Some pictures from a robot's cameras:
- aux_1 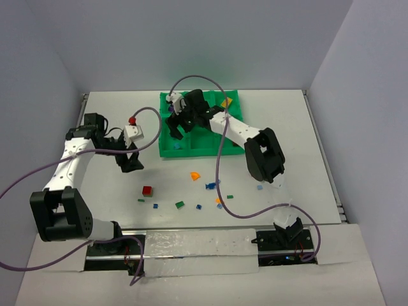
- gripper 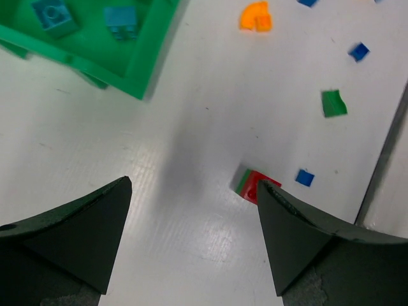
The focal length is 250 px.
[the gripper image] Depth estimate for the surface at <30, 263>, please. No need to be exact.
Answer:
It's 6cm away.
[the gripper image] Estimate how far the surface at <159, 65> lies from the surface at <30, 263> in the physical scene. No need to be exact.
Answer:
Roughly 26cm in a straight line.
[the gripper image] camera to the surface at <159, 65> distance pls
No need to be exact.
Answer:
Approximately 29cm.
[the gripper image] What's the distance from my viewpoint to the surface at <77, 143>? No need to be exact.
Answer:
Looks like 28cm.
